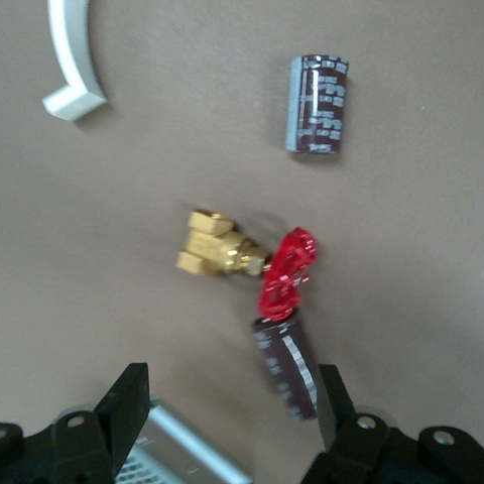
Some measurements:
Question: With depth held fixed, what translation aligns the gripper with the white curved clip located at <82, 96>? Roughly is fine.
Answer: 8 cm to the left; 14 cm up

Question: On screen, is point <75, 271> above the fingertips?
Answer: yes

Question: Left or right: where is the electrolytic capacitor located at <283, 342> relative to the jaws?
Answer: right

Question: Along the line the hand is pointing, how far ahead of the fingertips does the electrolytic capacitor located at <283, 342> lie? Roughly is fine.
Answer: 6 cm

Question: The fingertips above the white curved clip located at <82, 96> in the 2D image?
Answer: no

